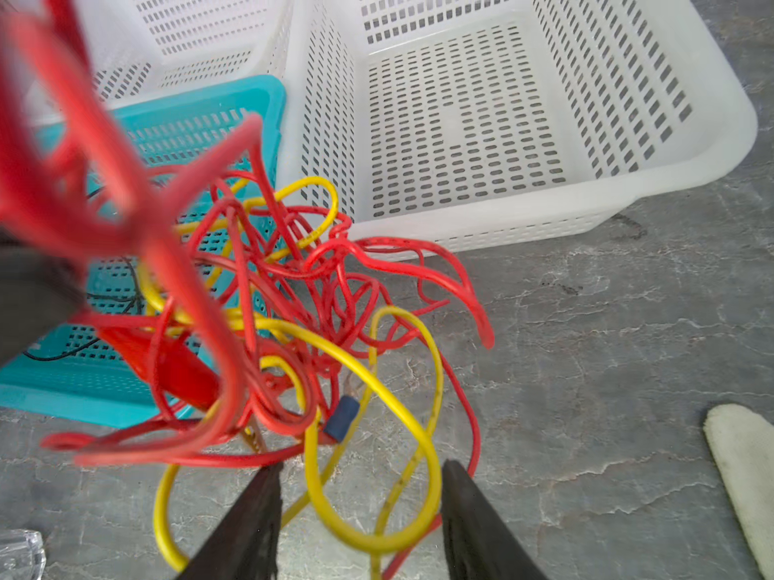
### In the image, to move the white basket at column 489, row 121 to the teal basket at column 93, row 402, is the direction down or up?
down

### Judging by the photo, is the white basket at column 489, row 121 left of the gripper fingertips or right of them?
right

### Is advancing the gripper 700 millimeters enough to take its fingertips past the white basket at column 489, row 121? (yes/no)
yes

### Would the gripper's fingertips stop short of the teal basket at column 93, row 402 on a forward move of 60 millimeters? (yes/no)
yes

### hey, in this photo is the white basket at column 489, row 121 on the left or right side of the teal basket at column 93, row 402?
right

